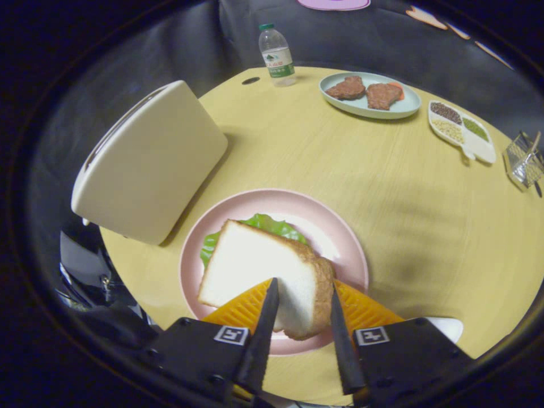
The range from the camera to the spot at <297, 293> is five inches.
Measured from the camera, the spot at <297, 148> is ten inches away.
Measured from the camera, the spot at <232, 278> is seven inches away.
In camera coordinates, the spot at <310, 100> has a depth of thirteen inches.
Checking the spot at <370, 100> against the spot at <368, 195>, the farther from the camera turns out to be the spot at <370, 100>.
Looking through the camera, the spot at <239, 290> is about six inches away.
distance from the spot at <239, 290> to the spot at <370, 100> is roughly fifteen inches
